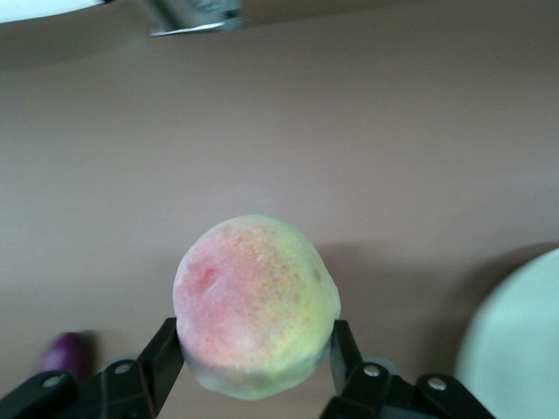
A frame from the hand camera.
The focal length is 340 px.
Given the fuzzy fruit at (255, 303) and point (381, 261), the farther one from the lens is point (381, 261).
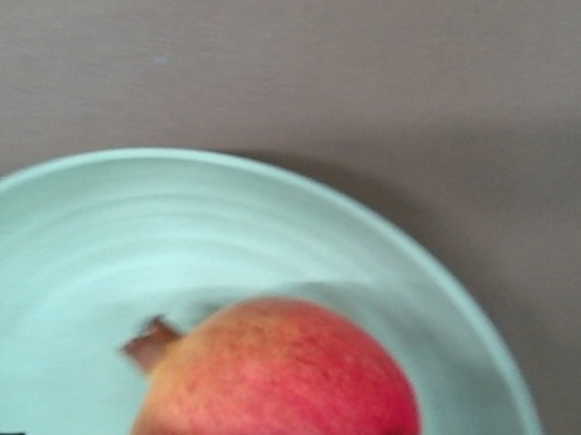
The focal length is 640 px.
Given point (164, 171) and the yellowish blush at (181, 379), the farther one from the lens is point (164, 171).
